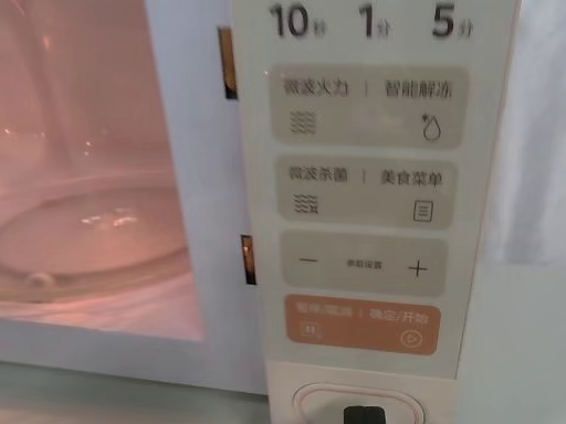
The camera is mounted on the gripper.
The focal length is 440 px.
Prompt: Sanity check: how long is the orange button at (362,324) really in cm? Round it. Just the number.
Response: 6

Prompt: Estimate the distance between the camera and the wide cream button at (327,407). Answer in cm. Round it. Just the number.
Response: 19

